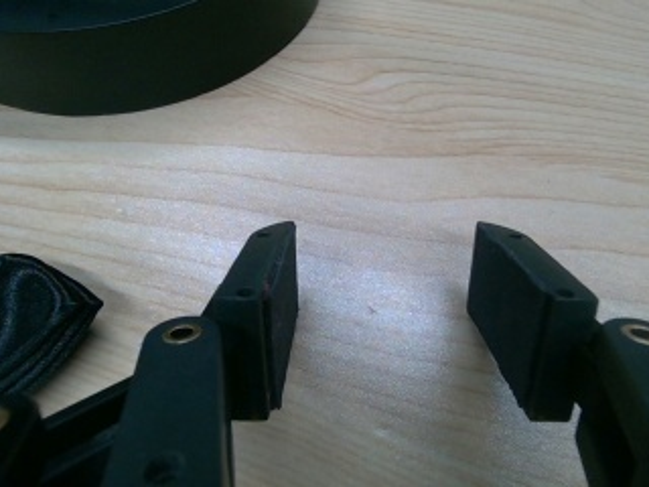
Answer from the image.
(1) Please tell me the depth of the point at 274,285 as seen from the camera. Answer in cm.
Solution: 7.5cm
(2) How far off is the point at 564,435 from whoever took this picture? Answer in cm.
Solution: 9.4cm
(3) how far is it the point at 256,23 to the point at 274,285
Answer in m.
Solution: 0.104m
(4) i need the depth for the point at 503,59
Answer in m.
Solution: 0.154m
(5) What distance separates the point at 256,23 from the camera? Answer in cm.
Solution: 14.2cm
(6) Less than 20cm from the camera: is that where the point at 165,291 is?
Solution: Yes
